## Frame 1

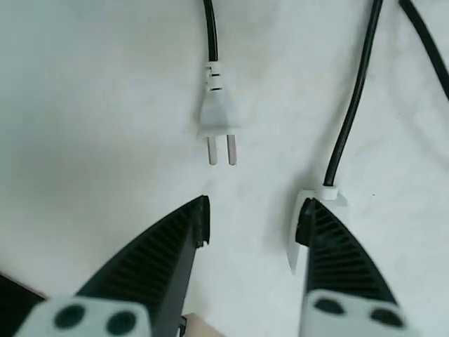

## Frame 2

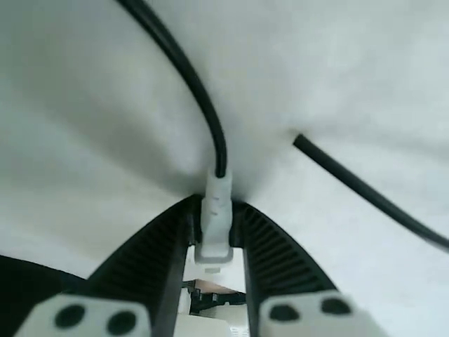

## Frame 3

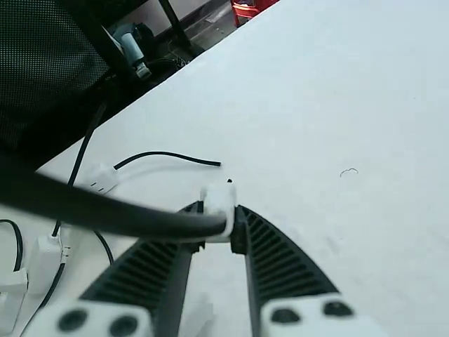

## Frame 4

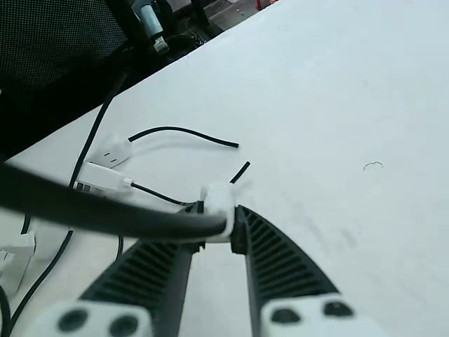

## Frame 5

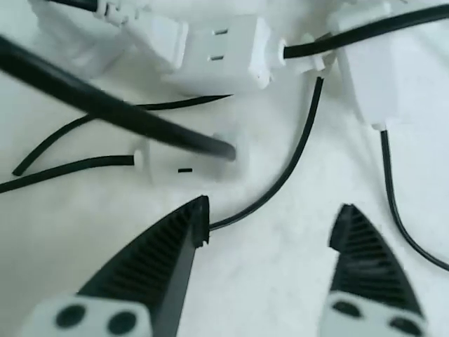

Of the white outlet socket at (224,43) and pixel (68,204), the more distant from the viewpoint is pixel (68,204).
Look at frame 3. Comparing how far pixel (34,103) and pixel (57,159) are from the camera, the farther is pixel (34,103).
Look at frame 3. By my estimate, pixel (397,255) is 21.4 cm from the camera.
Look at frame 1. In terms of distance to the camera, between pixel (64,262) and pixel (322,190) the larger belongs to pixel (64,262).
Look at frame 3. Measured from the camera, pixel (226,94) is 37.5 cm away.
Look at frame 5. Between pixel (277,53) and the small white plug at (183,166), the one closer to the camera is pixel (277,53).
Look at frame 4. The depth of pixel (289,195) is 26.1 cm.
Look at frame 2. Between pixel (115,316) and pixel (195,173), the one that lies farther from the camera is pixel (195,173).
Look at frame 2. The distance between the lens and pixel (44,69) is 7.4 cm.
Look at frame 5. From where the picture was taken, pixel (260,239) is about 17.3 cm away.
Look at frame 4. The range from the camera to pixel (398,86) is 28.4 cm.
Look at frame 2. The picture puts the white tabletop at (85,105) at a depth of 8.3 cm.
